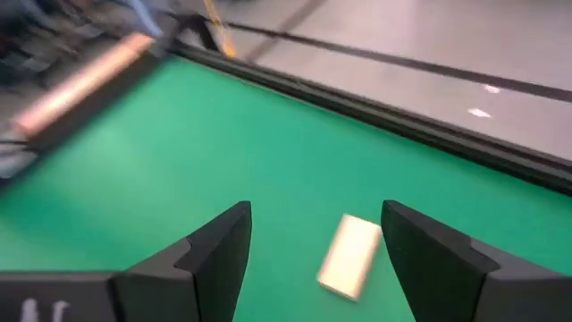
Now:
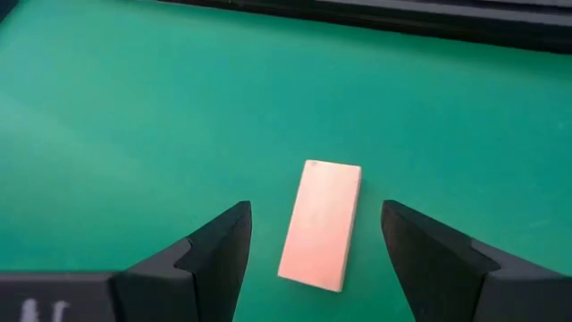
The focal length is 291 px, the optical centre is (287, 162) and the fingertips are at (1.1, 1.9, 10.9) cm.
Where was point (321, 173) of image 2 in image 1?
[352, 224]
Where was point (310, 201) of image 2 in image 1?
[341, 241]
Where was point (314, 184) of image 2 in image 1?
[346, 230]
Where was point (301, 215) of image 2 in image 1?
[335, 249]
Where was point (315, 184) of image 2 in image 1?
[347, 230]
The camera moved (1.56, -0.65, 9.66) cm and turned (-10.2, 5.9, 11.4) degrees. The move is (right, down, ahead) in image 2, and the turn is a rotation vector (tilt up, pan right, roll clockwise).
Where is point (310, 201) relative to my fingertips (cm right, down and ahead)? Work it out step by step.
In image 1: (341, 241)
Lens distortion: small
With the camera's turn undone = (341, 241) rotated by (10.2, -5.9, -11.4) degrees = (318, 178)
Disparity in y = 178 - 201 = -23 px
Pixels from centre = 178 - 162 = 16 px
Depth = (focal length * move down - pixels from centre * move ahead) / disparity = (291 * (-0.65) - 16 * 9.66) / (-23) = (-189.15 - 154.56) / (-23) = -343.71 / (-23) = 14.9 cm
Right of the camera = (x - centre x) * depth / focal length = (310 - 287) * 14.9 / 291 = 1.2 cm
Down from the camera = (y - centre y) * depth / focal length = (201 - 162) * 14.9 / 291 = 2.0 cm
Offset = (right, down, depth) - fingertips = (1.2, 2.0, 14.9) - (1.1, 1.9, 10.9) = (0.1, 0.1, 4.0) cm
Between the fingers? no
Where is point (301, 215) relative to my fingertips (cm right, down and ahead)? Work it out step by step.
In image 1: (335, 249)
Lens distortion: small
With the camera's turn undone = (335, 249) rotated by (10.2, -5.9, -11.4) degrees = (314, 187)
Disparity in y = 187 - 215 = -28 px
Pixels from centre = 187 - 162 = 25 px
Depth = (focal length * move down - pixels from centre * move ahead) / disparity = (291 * (-0.65) - 25 * 9.66) / (-28) = (-189.15 - 241.5) / (-28) = -430.65 / (-28) = 15.4 cm
Right of the camera = (x - centre x) * depth / focal length = (301 - 287) * 15.4 / 291 = 0.7 cm
Down from the camera = (y - centre y) * depth / focal length = (215 - 162) * 15.4 / 291 = 2.8 cm
Offset = (right, down, depth) - fingertips = (0.7, 2.8, 15.4) - (1.1, 1.9, 10.9) = (-0.4, 0.9, 4.5) cm
Between the fingers? no
